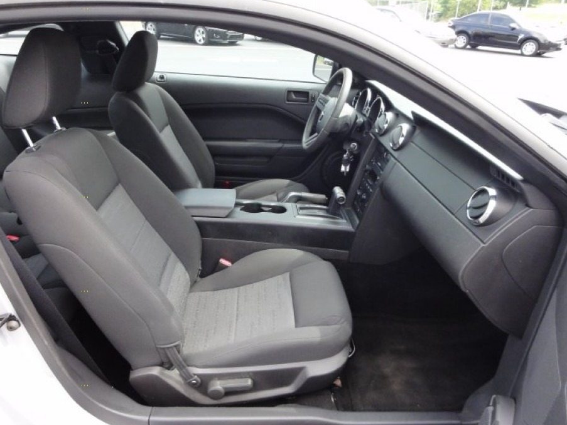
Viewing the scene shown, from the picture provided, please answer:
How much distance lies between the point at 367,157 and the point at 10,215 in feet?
5.74

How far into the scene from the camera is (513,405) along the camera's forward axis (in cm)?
112

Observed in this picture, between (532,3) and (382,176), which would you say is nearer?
(382,176)

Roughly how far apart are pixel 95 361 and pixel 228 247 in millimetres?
758

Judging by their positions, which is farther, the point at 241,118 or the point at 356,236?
the point at 241,118

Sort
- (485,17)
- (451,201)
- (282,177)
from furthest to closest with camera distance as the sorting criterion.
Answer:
(485,17)
(282,177)
(451,201)

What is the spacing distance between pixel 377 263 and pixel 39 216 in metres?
1.45

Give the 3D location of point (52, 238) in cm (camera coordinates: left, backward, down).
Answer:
(57, -116, 7)

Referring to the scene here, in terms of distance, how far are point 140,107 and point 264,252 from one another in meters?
0.99

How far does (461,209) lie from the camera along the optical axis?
52.4 inches

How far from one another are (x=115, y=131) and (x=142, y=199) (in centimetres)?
86

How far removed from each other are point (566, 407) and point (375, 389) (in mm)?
969

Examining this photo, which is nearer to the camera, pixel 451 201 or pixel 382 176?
pixel 451 201

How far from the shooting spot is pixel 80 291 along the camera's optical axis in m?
1.21

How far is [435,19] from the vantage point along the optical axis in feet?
26.6

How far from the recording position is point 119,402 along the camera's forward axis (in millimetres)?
1267

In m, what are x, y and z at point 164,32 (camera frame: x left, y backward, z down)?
(0.80, -3.14, -1.21)

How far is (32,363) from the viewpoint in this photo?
3.64ft

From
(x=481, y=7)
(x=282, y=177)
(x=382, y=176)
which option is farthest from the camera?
(x=481, y=7)

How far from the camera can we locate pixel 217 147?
3.25 m

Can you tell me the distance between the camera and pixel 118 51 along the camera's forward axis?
328 cm

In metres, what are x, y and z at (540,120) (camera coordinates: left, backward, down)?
(-0.56, -1.04, -0.20)

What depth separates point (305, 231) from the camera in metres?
2.12
